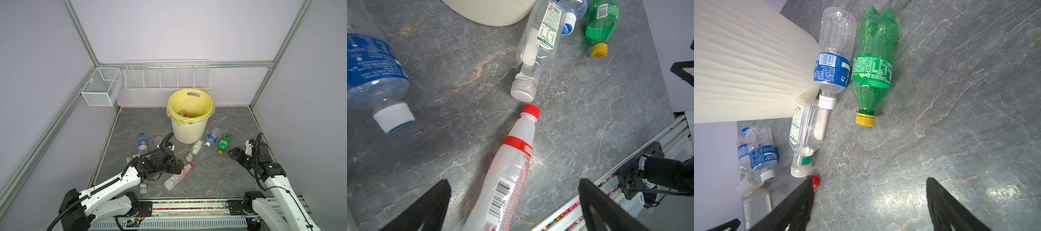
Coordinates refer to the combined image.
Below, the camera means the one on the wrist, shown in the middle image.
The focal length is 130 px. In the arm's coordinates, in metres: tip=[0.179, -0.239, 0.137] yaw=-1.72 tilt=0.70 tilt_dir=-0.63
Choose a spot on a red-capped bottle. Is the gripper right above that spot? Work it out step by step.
Red-capped bottle: pixel (521, 135)
Going straight down, the gripper lands at: (482, 158)
Error right in the image ≈ 0.050 m
Error up in the image ≈ 0.034 m
Image right, in the arm's axes = (cos(yaw), sin(yaw)) = (cos(-1.72), sin(-1.72)) = (-0.149, -0.989)
Image up, in the arm's axes = (-sin(yaw), cos(yaw)) = (0.989, -0.149)
Move = error right × image right + error up × image up = 0.050 × (-0.149, -0.989) + 0.034 × (0.989, -0.149) = (0.026, -0.055) m
Target = tip + move = (0.179, -0.239) + (0.026, -0.055) = (0.205, -0.294) m
Distance to move = √(0.026² + (-0.055)²) = 0.061 m
Lined up (within 0.02 m)? 0.061 ≥ 0.02, so no
